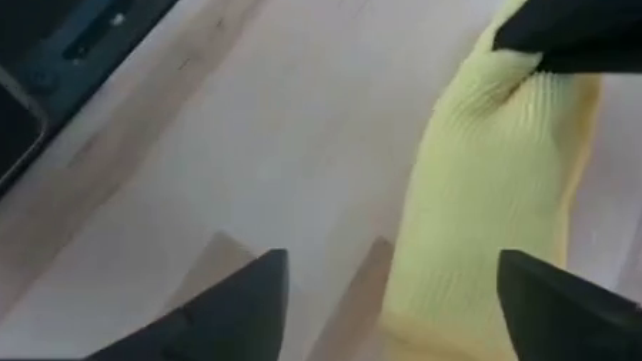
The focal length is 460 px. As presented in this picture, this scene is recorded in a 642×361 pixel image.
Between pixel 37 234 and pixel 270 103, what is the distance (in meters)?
0.078

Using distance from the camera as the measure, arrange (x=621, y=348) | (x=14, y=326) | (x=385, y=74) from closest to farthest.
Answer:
(x=621, y=348)
(x=14, y=326)
(x=385, y=74)

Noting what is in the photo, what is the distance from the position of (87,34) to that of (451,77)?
12.6 centimetres

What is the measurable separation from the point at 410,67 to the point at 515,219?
7.2 centimetres

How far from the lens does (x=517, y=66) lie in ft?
0.447

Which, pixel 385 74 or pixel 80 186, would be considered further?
pixel 385 74

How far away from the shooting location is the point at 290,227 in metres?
0.148

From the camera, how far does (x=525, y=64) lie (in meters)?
0.136

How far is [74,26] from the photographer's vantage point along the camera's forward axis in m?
0.150

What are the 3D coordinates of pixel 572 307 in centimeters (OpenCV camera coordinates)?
(4.2, 2.1, 7.4)

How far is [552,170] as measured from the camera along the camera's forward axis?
0.435ft

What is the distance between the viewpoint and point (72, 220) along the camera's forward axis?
13.6 centimetres

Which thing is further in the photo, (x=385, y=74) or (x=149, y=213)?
(x=385, y=74)

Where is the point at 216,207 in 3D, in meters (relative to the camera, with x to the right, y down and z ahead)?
(-0.032, 0.008, 0.145)

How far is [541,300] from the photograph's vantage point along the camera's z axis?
0.084m

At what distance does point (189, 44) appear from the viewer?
0.515 feet

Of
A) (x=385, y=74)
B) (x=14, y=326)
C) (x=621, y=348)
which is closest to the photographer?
(x=621, y=348)

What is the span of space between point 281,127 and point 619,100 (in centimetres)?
14.6

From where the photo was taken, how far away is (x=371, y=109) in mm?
165

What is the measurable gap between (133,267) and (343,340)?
0.066 metres

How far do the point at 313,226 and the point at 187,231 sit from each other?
38 mm

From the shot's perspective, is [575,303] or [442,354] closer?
[575,303]

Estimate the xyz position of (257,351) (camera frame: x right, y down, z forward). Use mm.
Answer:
(-11, 30, 82)
